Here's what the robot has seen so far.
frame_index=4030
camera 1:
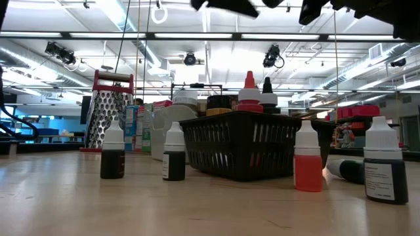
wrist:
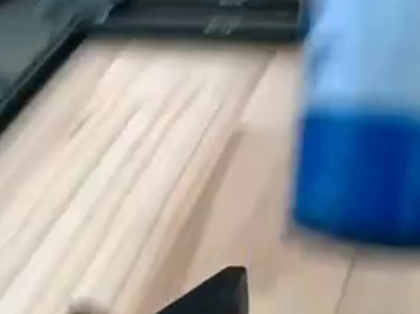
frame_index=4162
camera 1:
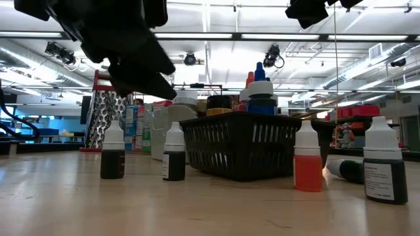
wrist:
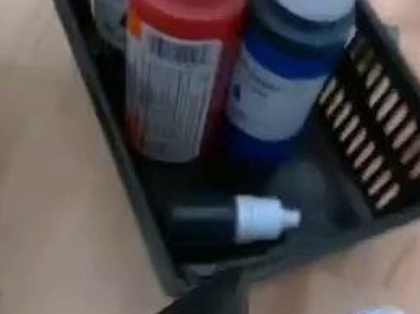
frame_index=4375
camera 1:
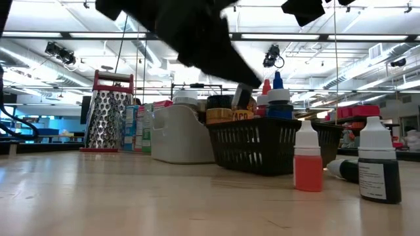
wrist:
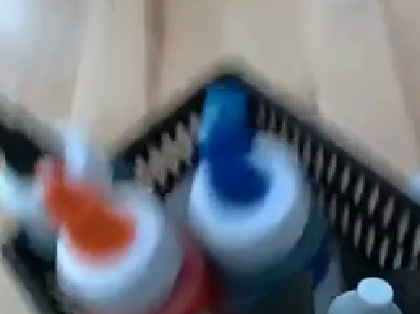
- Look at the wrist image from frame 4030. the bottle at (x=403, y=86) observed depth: 75 millimeters
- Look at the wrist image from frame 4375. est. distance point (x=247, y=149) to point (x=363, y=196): 73 millimeters
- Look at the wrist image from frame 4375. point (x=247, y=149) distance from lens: 126 millimeters
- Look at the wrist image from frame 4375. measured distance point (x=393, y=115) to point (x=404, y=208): 91 millimeters
